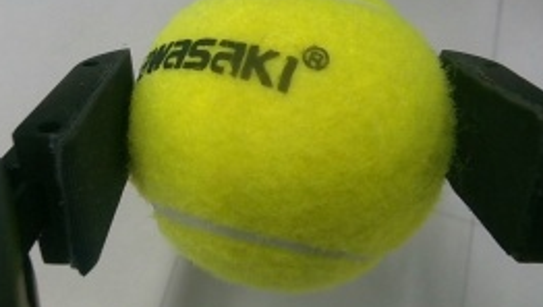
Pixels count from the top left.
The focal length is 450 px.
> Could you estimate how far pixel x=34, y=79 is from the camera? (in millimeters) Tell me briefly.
From the lens, pixel x=34, y=79 is about 160 mm away.
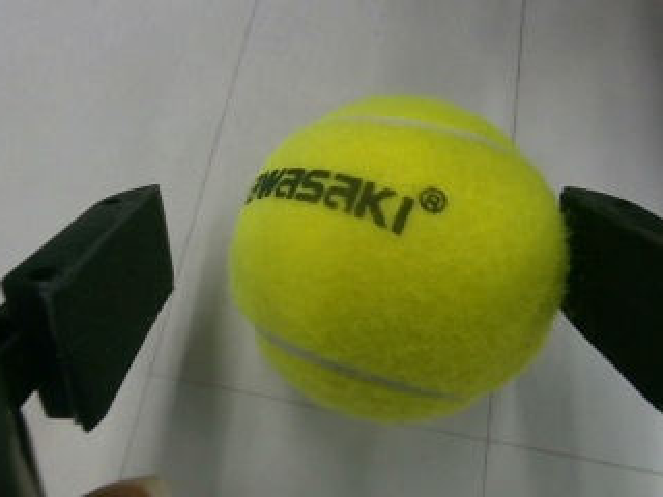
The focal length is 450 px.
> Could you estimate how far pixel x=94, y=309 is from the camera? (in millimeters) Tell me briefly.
From the lens, pixel x=94, y=309 is about 68 mm away.
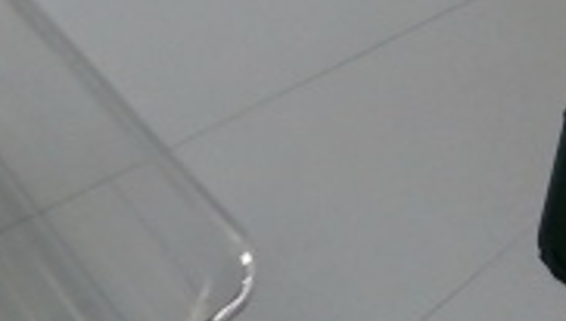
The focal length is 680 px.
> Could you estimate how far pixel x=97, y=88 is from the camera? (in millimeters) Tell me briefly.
From the lens, pixel x=97, y=88 is about 225 mm away.
